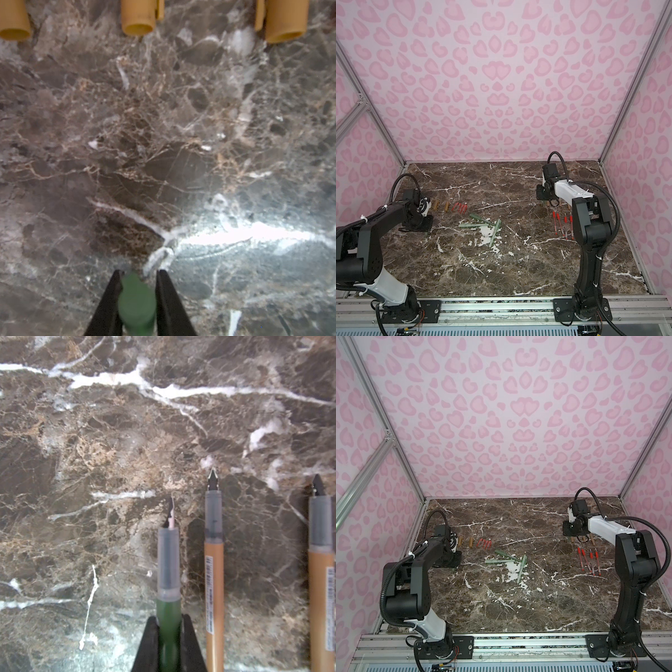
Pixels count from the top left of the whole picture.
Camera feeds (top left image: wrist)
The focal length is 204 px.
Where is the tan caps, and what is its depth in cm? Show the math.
Location: (139, 11)
Edge pixels: (121, 9), (164, 9)
Span in the image = 164 - 121 = 43 px
Physical span: about 1.7 cm
Distance = focal length * physical span / span in the image = 204 * 1.7 / 43 = 8.1 cm
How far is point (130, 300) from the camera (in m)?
0.075
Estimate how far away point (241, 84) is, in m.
0.090
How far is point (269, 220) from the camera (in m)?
0.105
